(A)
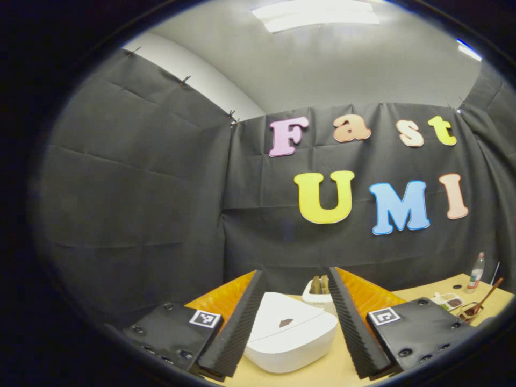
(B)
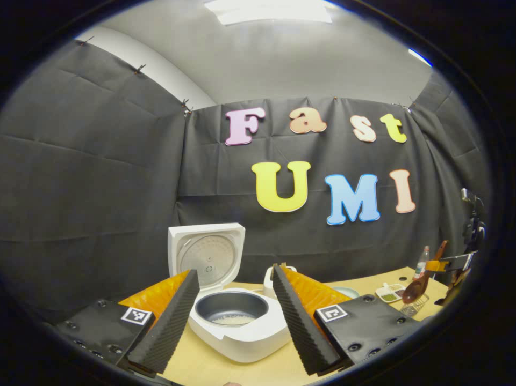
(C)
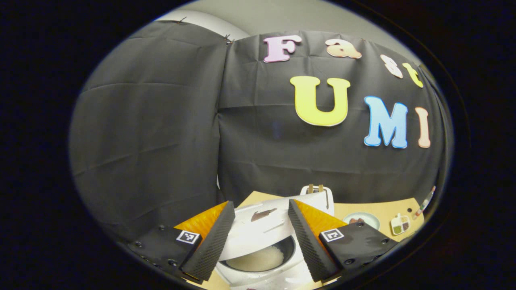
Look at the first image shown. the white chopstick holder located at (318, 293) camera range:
53.8 cm
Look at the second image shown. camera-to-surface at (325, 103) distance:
108.2 cm
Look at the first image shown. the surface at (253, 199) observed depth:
115.2 cm
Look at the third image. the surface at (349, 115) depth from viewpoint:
54.8 cm
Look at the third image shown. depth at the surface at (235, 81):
85.6 cm
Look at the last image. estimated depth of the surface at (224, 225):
10.4 cm
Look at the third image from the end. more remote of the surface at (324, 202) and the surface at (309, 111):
The surface at (309, 111)
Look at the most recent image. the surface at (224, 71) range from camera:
90.2 cm
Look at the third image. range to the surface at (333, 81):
55.4 cm
